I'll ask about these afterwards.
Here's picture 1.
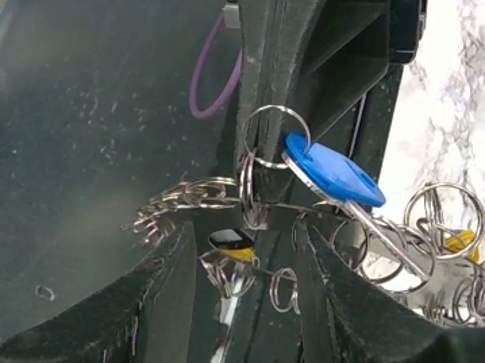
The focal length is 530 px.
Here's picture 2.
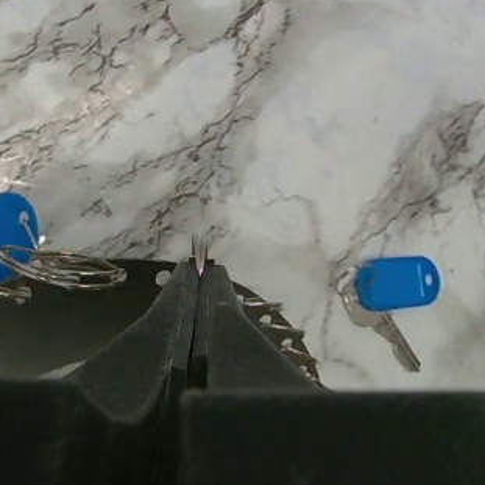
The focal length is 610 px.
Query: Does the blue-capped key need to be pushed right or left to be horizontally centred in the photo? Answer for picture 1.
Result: Left.
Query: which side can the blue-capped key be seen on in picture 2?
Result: Right.
